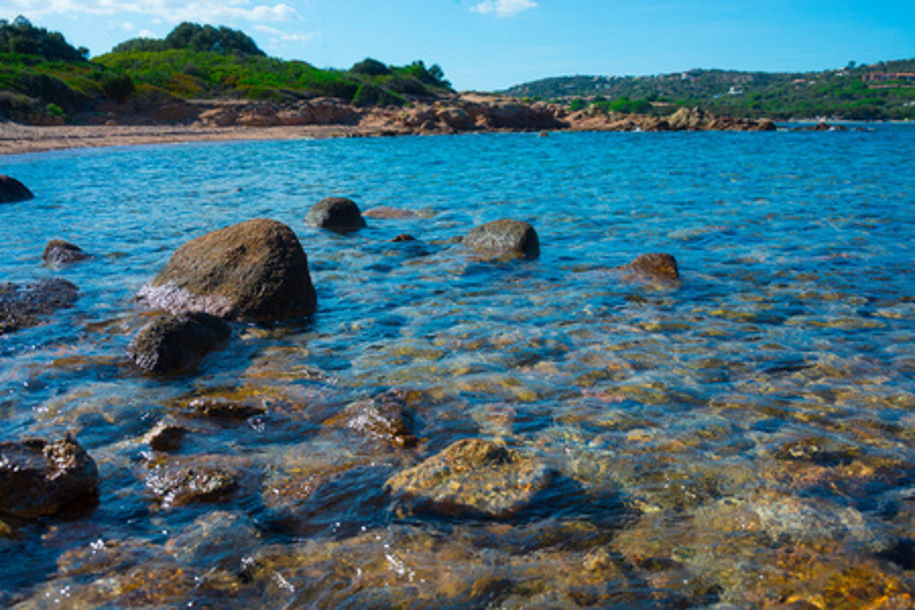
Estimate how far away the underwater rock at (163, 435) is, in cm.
438.7
